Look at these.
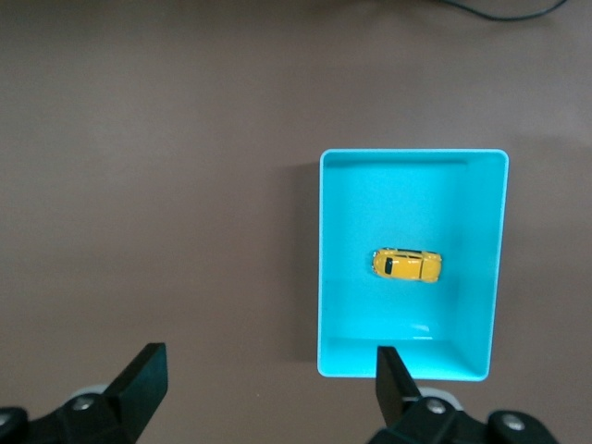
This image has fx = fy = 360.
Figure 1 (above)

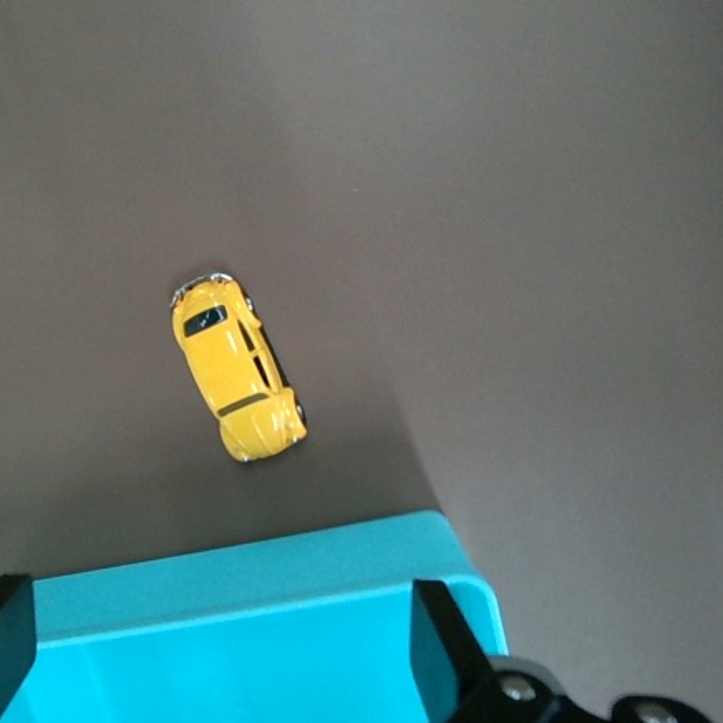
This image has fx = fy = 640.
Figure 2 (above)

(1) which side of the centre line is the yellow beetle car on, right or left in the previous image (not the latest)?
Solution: right
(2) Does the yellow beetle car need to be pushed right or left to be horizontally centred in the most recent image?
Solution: right
